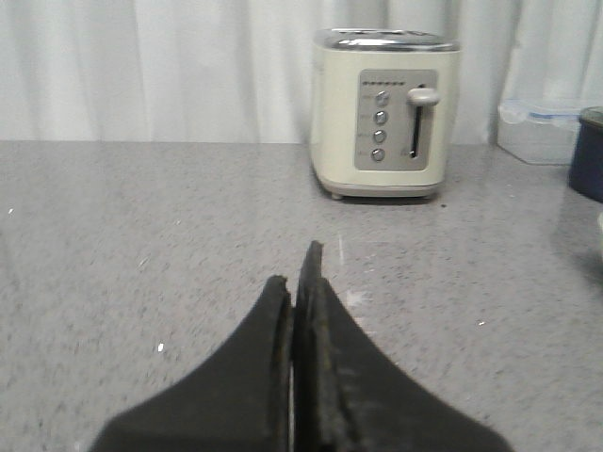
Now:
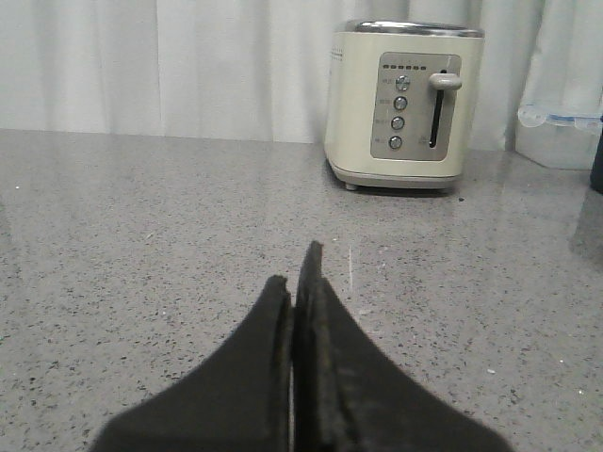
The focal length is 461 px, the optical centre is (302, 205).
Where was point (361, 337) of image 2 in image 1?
on the gripper
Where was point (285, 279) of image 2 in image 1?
on the gripper
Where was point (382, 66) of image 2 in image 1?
[361, 83]
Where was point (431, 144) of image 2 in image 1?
[413, 155]
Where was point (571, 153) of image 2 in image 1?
[550, 149]
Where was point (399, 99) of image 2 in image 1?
[379, 113]
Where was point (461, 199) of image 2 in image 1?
[443, 205]
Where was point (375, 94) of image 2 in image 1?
[357, 109]
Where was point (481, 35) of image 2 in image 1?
[458, 48]
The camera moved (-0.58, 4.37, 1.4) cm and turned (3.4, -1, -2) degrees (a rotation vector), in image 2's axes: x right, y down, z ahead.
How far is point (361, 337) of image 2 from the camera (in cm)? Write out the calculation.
In image 1: it moves with the camera, so can't triangulate
Depth ~ 9.0 cm
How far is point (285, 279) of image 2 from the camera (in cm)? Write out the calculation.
In image 1: it moves with the camera, so can't triangulate
Depth ~ 12.3 cm
